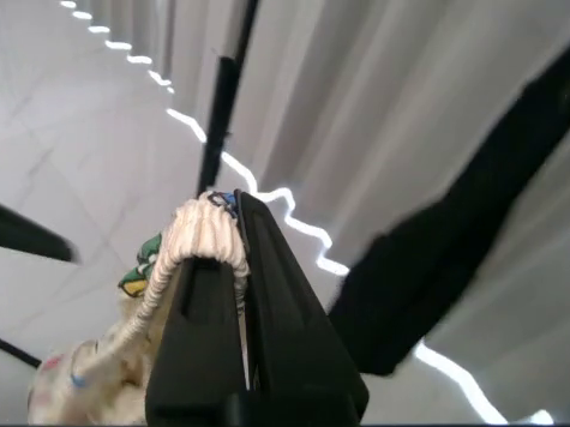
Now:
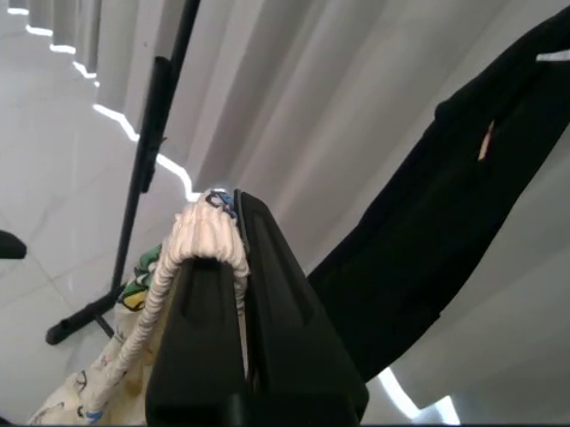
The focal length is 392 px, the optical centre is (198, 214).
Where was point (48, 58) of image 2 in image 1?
[127, 69]
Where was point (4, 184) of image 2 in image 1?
[87, 184]
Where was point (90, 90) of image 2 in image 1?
[164, 96]
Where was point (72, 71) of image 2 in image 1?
[148, 79]
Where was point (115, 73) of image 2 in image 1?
[187, 79]
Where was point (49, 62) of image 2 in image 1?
[128, 73]
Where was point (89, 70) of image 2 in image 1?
[163, 77]
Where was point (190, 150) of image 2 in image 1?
[256, 151]
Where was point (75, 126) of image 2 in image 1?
[149, 131]
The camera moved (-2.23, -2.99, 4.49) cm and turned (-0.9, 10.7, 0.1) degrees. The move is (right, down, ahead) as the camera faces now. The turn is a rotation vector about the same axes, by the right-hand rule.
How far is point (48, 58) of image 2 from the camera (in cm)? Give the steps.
Match in image 1: (127, 69)
Lens distortion: small
Corrected for the turn = (127, 69) rotated by (0.9, -10.7, -0.1) degrees = (47, 54)
Parallax in y = 54 - 58 = -4 px, too small to triangulate
Depth ≈ 172.7 cm
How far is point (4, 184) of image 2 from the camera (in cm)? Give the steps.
Match in image 1: (87, 184)
Lens distortion: small
Corrected for the turn = (87, 184) rotated by (0.9, -10.7, -0.1) degrees = (2, 176)
Parallax in y = 176 - 184 = -8 px, too small to triangulate
Depth ≈ 123.8 cm
